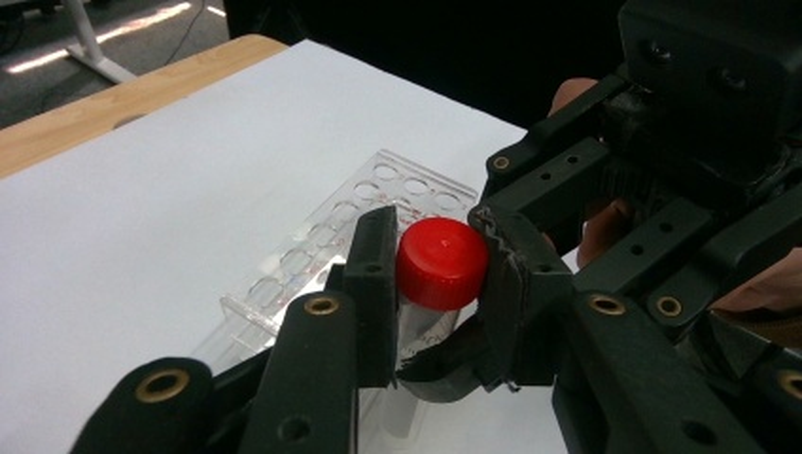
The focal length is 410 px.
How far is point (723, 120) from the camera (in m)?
0.113
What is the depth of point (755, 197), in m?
0.108
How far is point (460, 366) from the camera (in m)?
0.106
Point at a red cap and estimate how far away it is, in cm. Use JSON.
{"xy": [441, 260], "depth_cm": 8.5}
